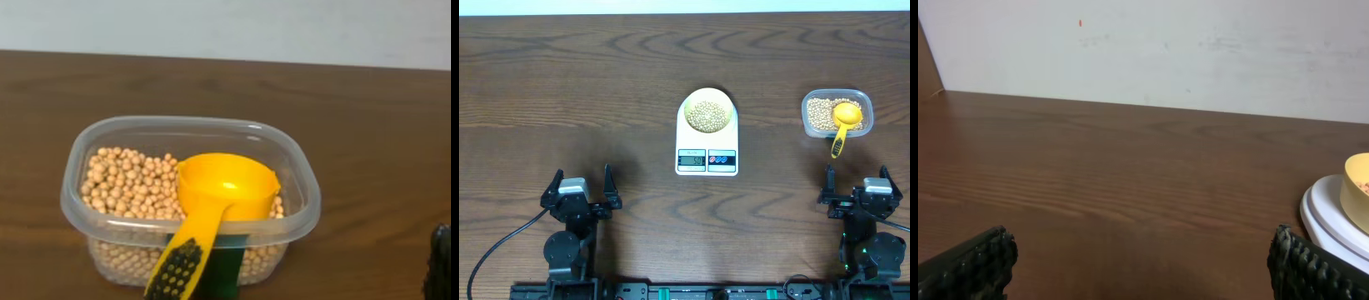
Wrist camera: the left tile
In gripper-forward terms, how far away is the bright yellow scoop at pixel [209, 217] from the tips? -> The bright yellow scoop at pixel [209, 217] is 13.0 centimetres ahead.
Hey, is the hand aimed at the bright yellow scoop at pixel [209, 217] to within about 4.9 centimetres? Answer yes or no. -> No.
